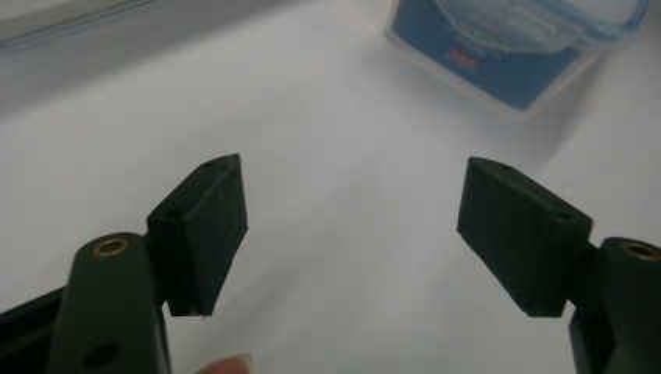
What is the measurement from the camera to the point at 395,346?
139 mm

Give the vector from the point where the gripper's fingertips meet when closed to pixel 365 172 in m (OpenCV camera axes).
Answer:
(0.014, -0.003, 0.070)

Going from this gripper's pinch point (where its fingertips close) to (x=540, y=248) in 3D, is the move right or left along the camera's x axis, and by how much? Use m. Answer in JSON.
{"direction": "right", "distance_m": 0.042}

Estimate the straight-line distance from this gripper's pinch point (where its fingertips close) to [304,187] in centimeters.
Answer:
6.3

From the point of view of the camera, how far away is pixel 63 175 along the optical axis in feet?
0.50

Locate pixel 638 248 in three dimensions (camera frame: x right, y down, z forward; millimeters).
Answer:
(63, 13, 69)

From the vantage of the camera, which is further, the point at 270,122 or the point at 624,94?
the point at 624,94

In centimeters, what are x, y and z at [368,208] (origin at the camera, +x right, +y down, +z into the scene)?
(1.9, 1.0, 16.8)

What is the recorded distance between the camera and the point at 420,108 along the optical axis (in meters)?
0.21

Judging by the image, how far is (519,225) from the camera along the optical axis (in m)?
0.08

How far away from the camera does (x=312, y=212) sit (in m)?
0.16

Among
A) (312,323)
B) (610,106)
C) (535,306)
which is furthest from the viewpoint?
(610,106)

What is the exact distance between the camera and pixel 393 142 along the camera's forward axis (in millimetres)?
190

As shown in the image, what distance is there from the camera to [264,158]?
0.567ft

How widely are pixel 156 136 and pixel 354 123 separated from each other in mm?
104

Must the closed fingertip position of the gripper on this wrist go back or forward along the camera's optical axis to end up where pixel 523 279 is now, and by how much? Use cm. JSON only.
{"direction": "back", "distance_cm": 2.6}

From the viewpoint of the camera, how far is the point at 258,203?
0.16m

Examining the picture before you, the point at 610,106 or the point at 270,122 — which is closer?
the point at 270,122

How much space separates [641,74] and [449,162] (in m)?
0.20

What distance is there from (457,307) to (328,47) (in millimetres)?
171

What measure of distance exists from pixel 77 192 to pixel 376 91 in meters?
0.16

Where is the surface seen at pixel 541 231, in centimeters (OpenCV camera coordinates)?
(4.7, 1.0, 7.5)

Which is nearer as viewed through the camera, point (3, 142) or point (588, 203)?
point (3, 142)

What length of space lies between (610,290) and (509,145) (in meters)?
0.16

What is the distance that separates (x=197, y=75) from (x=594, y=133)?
0.25 meters

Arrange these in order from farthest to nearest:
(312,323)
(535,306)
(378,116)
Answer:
(378,116) > (312,323) > (535,306)

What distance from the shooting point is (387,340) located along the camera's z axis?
0.14m
